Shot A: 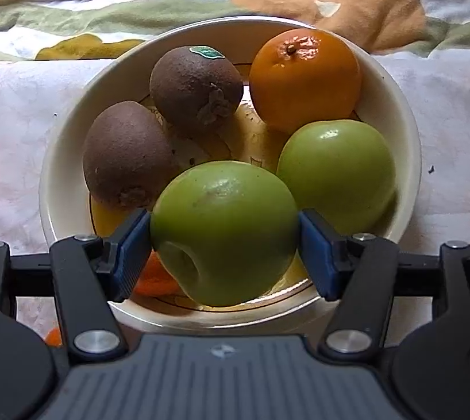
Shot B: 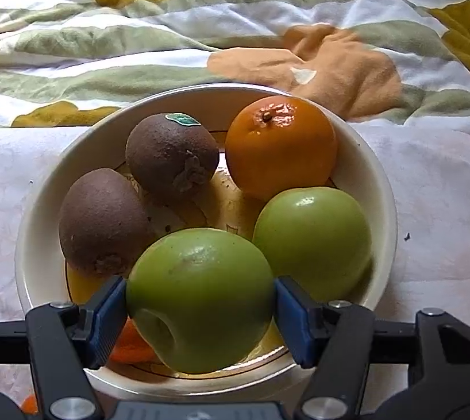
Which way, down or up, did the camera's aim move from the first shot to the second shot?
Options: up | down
up
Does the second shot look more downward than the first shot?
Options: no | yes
no
